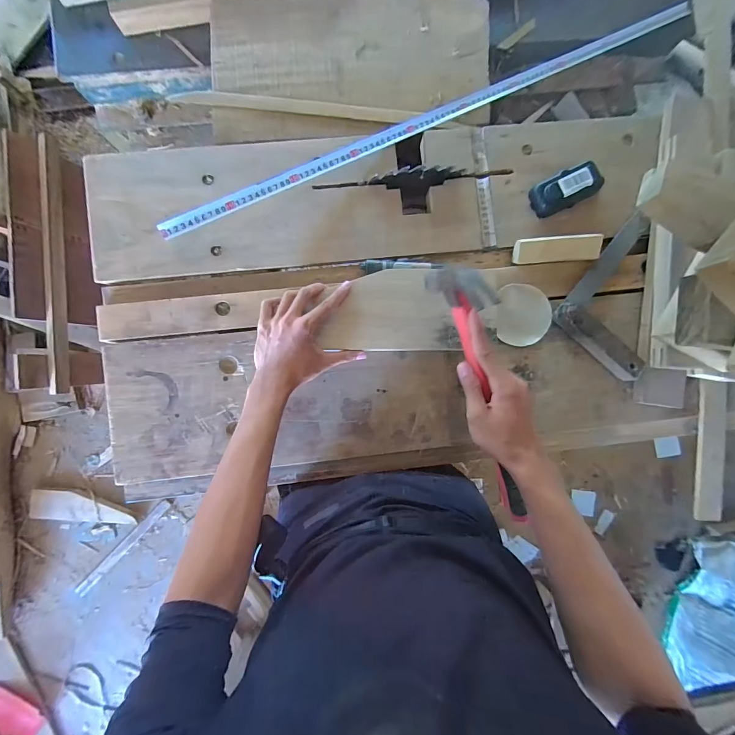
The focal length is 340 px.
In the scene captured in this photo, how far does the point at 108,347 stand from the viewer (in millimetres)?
500

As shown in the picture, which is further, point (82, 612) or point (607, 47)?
point (82, 612)

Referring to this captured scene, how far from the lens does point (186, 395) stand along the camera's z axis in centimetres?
50.2

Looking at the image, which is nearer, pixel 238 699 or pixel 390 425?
pixel 238 699

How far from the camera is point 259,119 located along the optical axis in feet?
1.842

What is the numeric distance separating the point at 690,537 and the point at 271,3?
2.140 m

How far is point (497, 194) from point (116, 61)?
693 millimetres

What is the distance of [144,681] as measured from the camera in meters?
0.256

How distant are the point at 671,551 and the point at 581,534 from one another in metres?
1.586

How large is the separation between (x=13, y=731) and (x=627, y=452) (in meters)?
2.570

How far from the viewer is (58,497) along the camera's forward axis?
128.7 centimetres

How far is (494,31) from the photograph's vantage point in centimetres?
63.2

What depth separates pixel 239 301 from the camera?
1.711 feet

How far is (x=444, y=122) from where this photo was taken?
1.794 feet

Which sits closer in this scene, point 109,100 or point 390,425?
point 390,425

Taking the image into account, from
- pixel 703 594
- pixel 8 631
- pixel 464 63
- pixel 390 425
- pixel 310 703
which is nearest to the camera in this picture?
pixel 310 703

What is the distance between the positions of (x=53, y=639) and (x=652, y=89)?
7.971 ft

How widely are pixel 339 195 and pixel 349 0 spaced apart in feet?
1.097

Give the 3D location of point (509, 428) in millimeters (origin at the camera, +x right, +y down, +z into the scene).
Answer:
(150, 65, 366)

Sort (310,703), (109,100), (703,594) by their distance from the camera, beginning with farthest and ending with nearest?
1. (703,594)
2. (109,100)
3. (310,703)

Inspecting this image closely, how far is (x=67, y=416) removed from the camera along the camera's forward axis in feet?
4.273

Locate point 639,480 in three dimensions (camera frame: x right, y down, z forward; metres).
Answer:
(1.091, 0.456, 1.393)

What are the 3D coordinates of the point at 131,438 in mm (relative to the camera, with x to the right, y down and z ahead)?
(-341, 103, 493)
